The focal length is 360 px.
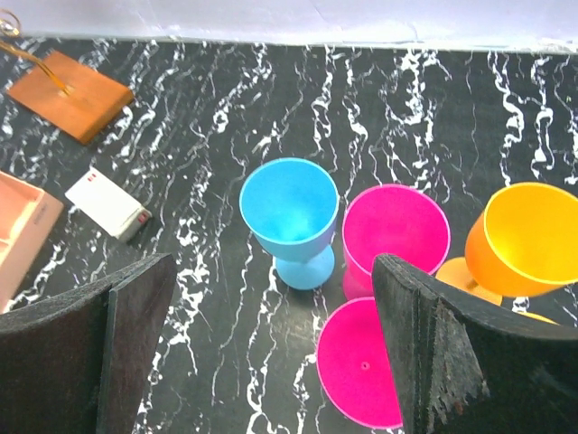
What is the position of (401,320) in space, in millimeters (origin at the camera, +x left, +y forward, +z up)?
(-37, 116, -33)

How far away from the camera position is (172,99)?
598 millimetres

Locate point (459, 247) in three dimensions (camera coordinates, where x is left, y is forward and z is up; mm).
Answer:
(-207, 431, -33)

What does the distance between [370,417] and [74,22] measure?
2.783ft

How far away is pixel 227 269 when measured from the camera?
45.5 centimetres

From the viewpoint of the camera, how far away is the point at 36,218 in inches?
19.22

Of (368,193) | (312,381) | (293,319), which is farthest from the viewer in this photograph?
(293,319)

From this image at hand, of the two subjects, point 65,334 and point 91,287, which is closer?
point 65,334

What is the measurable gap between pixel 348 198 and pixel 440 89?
0.24 metres

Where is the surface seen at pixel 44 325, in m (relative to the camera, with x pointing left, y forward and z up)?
(0.050, 0.071, -0.021)

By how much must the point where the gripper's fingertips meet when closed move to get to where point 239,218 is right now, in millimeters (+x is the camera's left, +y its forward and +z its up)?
(60, 335, 20)

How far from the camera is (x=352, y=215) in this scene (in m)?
0.30

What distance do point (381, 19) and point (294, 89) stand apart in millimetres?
190

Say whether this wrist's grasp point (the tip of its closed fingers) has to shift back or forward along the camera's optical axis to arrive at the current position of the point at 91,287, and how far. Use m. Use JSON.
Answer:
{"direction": "back", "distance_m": 0.050}

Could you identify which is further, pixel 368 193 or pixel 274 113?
pixel 274 113

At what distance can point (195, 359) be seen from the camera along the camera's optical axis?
1.354ft

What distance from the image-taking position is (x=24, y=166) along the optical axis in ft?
1.88

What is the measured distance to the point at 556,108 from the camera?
1.634 ft

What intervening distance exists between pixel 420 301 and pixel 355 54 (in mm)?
580

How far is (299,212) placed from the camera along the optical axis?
36.8 cm

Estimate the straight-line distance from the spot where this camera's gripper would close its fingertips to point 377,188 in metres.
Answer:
0.17

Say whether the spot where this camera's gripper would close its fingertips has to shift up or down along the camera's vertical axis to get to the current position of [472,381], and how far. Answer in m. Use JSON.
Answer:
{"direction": "down", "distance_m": 0.017}

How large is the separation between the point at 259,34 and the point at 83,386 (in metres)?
0.66

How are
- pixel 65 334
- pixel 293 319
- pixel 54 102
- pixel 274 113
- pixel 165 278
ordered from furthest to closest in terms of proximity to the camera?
1. pixel 54 102
2. pixel 274 113
3. pixel 293 319
4. pixel 165 278
5. pixel 65 334

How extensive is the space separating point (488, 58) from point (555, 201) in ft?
1.24

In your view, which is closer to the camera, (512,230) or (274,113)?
(512,230)

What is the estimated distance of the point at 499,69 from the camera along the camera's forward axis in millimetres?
541
